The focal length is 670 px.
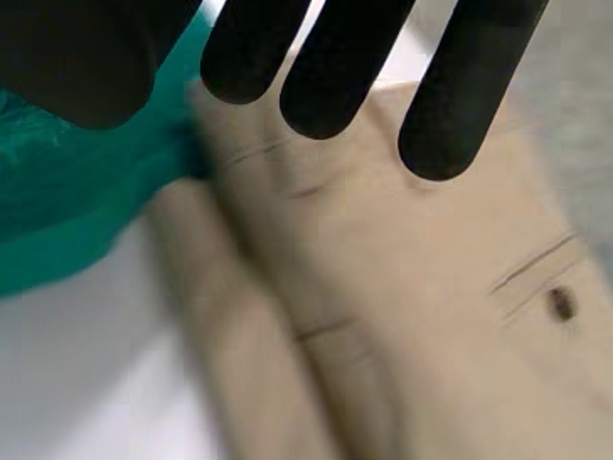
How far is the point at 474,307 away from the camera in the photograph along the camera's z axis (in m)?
0.246

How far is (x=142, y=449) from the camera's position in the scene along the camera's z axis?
19.2cm

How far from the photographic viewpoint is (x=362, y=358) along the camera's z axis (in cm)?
20.8

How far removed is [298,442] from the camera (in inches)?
8.15

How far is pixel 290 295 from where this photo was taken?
22.2cm

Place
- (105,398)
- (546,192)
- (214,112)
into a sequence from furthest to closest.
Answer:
(546,192) → (214,112) → (105,398)

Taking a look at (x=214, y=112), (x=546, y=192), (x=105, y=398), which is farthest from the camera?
(x=546, y=192)

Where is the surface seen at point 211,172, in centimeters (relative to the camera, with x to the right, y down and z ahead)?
(-3.5, -2.1, 23.8)

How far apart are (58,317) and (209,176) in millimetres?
78

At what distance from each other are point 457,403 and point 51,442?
0.115m

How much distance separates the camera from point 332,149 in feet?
0.742

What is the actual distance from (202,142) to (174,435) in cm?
9.8

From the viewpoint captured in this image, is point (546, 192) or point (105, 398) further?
point (546, 192)

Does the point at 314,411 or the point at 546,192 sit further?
the point at 546,192

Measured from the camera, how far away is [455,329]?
0.707 ft

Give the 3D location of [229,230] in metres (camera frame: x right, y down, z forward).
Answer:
(-0.028, 0.000, 0.237)

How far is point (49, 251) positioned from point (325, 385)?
9.5 cm

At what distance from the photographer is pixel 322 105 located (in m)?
0.126

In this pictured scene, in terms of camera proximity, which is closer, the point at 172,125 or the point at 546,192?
the point at 172,125

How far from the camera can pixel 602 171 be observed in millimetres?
594

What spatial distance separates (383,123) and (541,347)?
11.3 cm

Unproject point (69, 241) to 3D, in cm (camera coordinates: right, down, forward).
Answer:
(-7.0, 0.4, 19.2)
